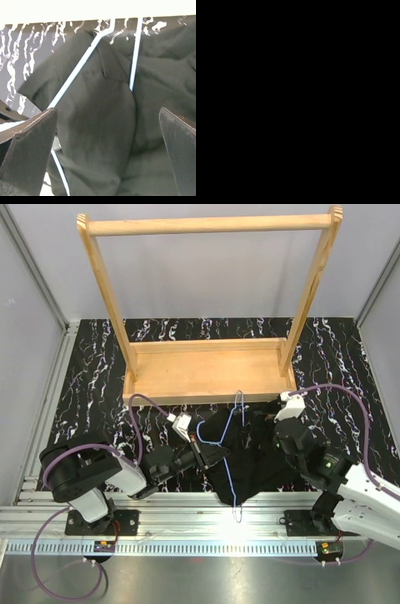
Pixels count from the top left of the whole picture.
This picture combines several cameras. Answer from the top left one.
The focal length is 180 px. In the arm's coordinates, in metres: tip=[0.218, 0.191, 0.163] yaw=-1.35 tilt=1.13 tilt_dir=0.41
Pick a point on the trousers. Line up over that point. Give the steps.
Trousers: at (100, 123)
Spot straight below the gripper: (135, 118)
Error right in the image ≈ -0.033 m
Error up in the image ≈ -0.007 m
Image right, in the arm's axes = (cos(yaw), sin(yaw)) = (cos(-1.35), sin(-1.35)) = (0.219, -0.976)
Image up, in the arm's axes = (-sin(yaw), cos(yaw)) = (0.976, 0.219)
Move = error right × image right + error up × image up = -0.033 × (0.219, -0.976) + (-0.007) × (0.976, 0.219) = (-0.014, 0.031) m
New position = tip + move = (0.218, 0.191) + (-0.014, 0.031) = (0.204, 0.222) m
Length of the move = √((-0.014)² + 0.031²) = 0.034 m
Lined up before moving (within 0.02 m)? 0.034 ≥ 0.02, so no
